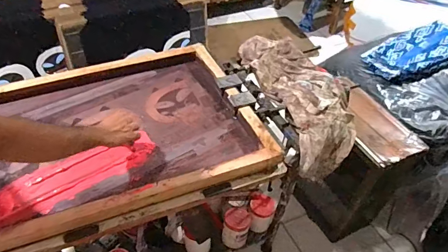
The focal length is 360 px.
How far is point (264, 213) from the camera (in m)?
1.421
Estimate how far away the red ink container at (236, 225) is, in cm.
141.9
